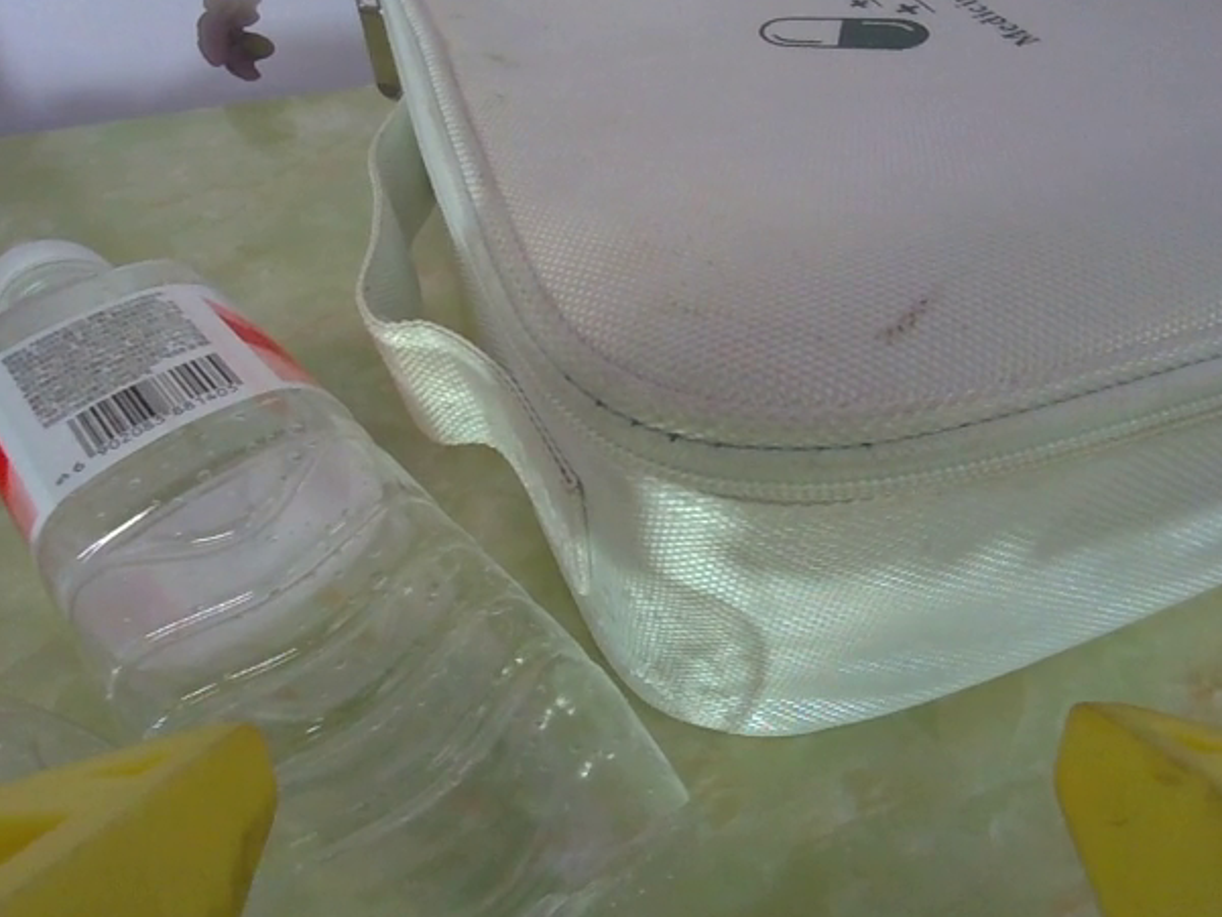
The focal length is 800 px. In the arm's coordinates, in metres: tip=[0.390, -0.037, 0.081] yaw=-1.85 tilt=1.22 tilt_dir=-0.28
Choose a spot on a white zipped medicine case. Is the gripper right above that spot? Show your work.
White zipped medicine case: pixel (867, 238)
Going straight down, the gripper lands at: (665, 915)
Gap right in the picture ≈ 0.034 m
Gap up in the picture ≈ 0.072 m
Picture right, in the arm's axes = (cos(yaw), sin(yaw)) = (cos(-1.85), sin(-1.85)) = (-0.276, -0.961)
Picture up, in the arm's axes = (-sin(yaw), cos(yaw)) = (0.961, -0.276)
Move = gap right × picture right + gap up × picture up = 0.034 × (-0.276, -0.961) + 0.072 × (0.961, -0.276) = (0.060, -0.053) m
Target = tip + move = (0.390, -0.037) + (0.060, -0.053) = (0.450, -0.090) m
Length of the move = √(0.060² + (-0.053)²) = 0.080 m
Lined up (within 0.02 m)? 0.080 ≥ 0.02, so no
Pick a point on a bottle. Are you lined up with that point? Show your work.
Bottle: pixel (259, 533)
Going straight down, the gripper lands at: (665, 915)
Gap right in the picture ≈ -0.070 m
Gap up in the picture ≈ 0.047 m
Picture right, in the arm's axes = (cos(yaw), sin(yaw)) = (cos(-1.85), sin(-1.85)) = (-0.276, -0.961)
Picture up, in the arm's axes = (-sin(yaw), cos(yaw)) = (0.961, -0.276)
Move = gap right × picture right + gap up × picture up = -0.070 × (-0.276, -0.961) + 0.047 × (0.961, -0.276) = (0.064, 0.054) m
Target = tip + move = (0.390, -0.037) + (0.064, 0.054) = (0.454, 0.017) m
Length of the move = √(0.064² + 0.054²) = 0.084 m
Lined up (within 0.02 m)? 0.084 ≥ 0.02, so no
